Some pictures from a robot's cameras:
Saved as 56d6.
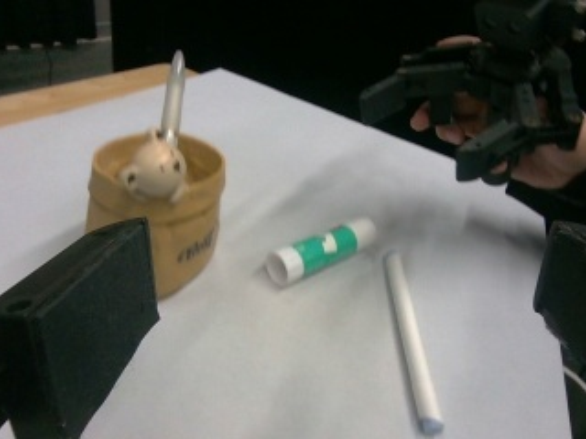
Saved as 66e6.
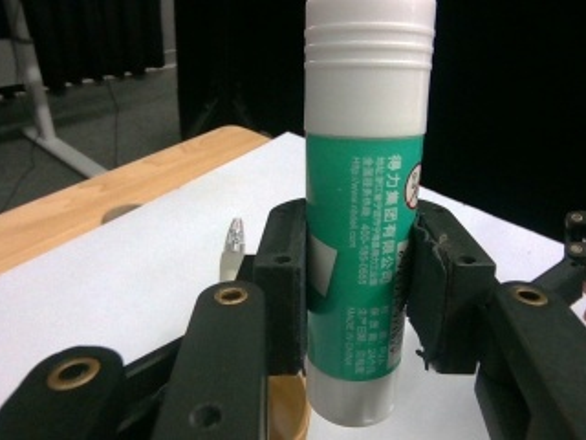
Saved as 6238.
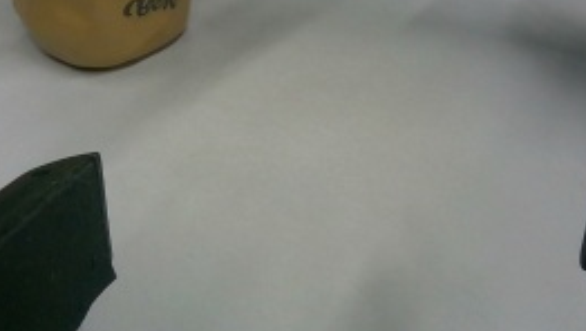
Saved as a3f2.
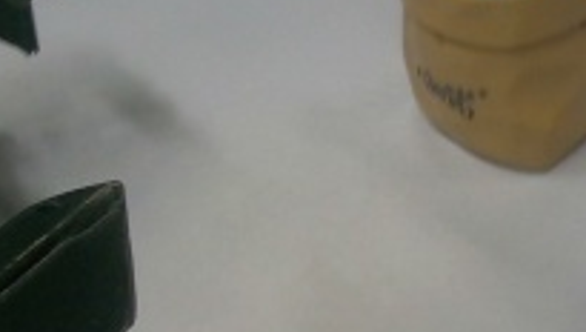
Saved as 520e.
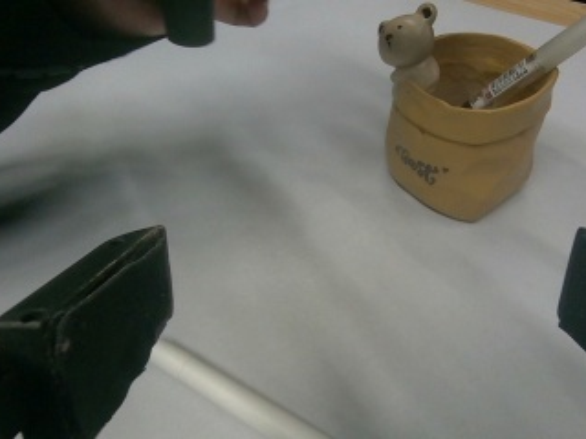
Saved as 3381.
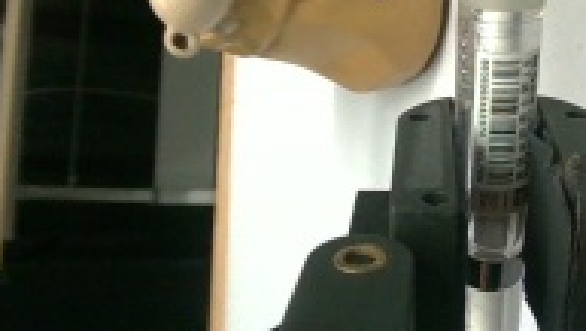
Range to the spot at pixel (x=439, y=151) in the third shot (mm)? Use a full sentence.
The distance from the camera to the spot at pixel (x=439, y=151) in the third shot is 239mm.
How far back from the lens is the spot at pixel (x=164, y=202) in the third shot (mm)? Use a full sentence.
From the look of it, the spot at pixel (x=164, y=202) in the third shot is 190mm from the camera.
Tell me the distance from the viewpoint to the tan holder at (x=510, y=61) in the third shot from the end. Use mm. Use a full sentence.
The camera depth at the tan holder at (x=510, y=61) in the third shot from the end is 191mm.
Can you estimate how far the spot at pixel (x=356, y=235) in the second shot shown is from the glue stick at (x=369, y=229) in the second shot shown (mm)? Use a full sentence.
As the crow flies, the glue stick at (x=369, y=229) in the second shot shown to the spot at pixel (x=356, y=235) in the second shot shown is 3mm.
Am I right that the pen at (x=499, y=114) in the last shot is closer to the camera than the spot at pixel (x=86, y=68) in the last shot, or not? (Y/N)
Y
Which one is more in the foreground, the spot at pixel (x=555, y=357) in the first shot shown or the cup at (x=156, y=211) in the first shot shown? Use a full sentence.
Comparing the spot at pixel (x=555, y=357) in the first shot shown and the cup at (x=156, y=211) in the first shot shown, the smaller distance from the camera belongs to the cup at (x=156, y=211) in the first shot shown.
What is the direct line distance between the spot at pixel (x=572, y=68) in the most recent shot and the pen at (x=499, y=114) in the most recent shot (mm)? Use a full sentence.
From the spot at pixel (x=572, y=68) in the most recent shot to the pen at (x=499, y=114) in the most recent shot it is 113mm.
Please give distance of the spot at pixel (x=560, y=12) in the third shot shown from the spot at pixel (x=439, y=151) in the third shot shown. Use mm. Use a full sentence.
The real-world distance between the spot at pixel (x=560, y=12) in the third shot shown and the spot at pixel (x=439, y=151) in the third shot shown is approximately 225mm.
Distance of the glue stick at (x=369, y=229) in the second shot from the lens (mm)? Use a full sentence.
The camera sees the glue stick at (x=369, y=229) in the second shot at a depth of 86mm.
